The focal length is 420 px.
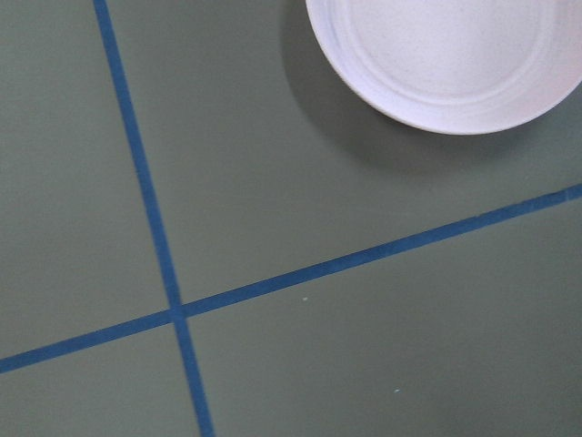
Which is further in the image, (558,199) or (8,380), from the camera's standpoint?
(558,199)

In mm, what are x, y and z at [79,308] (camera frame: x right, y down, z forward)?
(-156, 64, 311)

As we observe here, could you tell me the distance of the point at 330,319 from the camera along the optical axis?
1.035ft

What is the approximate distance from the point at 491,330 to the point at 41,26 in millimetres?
415

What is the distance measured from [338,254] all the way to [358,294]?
1.31 inches

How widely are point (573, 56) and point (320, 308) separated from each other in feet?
0.867

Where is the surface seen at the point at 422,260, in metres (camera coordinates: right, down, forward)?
(0.099, 0.030, 0.320)

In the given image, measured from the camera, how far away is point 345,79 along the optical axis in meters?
0.294

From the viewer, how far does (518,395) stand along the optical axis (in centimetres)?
31.5

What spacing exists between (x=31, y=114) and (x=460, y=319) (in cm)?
36.0

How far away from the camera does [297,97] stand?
326 mm

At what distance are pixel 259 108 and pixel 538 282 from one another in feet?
0.823

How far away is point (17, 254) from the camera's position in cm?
31.3

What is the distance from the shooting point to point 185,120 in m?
0.323

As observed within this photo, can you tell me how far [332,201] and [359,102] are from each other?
0.080m

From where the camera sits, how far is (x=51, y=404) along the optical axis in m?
0.305

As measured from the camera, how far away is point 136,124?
0.322 m

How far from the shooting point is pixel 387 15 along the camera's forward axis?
32.0 cm

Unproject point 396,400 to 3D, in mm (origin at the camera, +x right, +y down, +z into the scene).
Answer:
(78, 132, 312)

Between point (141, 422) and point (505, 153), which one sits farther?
point (505, 153)
